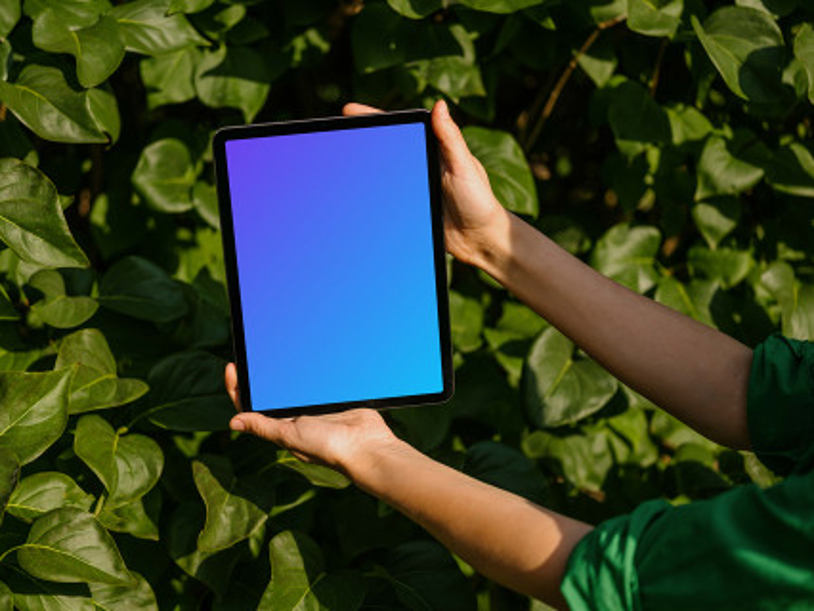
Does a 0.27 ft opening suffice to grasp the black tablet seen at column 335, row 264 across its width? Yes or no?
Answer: No.
